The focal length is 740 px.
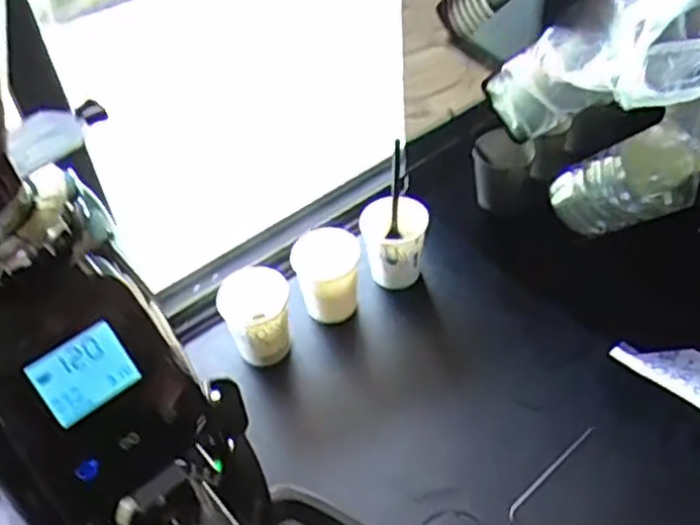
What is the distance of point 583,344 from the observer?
0.735m

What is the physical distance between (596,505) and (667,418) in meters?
0.114

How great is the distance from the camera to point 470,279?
77.3cm

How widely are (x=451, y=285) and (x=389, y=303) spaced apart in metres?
0.068

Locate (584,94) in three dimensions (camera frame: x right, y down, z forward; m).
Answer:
(0.173, -0.124, 0.548)

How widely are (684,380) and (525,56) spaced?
340mm

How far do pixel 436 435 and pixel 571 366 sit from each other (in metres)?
0.149

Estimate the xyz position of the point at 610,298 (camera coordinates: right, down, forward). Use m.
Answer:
(0.248, 0.034, 0.705)

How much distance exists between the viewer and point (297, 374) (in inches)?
29.82

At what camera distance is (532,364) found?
2.422ft

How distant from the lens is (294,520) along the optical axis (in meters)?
0.620

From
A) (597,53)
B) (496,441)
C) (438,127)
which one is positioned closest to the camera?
(597,53)

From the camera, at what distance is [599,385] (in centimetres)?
70.5

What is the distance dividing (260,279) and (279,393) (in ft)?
0.406

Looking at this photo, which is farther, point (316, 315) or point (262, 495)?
point (316, 315)

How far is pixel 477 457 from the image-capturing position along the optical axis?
725 mm

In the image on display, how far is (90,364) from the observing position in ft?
1.284

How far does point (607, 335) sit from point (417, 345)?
0.189 metres

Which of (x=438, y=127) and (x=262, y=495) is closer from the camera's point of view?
(x=262, y=495)

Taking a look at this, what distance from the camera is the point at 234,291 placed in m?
0.696

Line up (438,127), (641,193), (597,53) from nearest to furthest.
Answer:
(597,53)
(641,193)
(438,127)

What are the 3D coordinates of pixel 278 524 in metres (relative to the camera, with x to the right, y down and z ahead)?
(-0.060, 0.219, 0.618)
